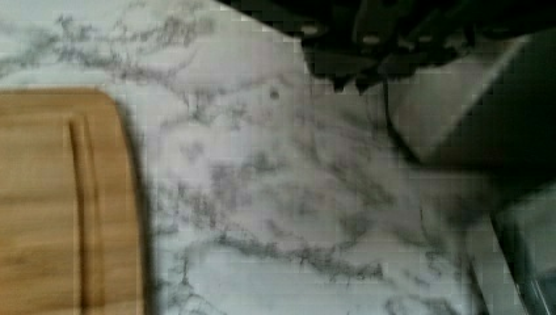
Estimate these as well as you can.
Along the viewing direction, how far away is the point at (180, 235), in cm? Around 21.0 centimetres
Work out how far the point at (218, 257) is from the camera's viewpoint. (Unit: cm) Around 20.6 centimetres
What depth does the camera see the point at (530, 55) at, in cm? Around 14.6 centimetres
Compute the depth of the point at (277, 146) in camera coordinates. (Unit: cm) Around 24.1 centimetres
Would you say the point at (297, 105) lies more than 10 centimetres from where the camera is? Yes
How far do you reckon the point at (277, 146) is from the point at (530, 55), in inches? Around 5.4 inches
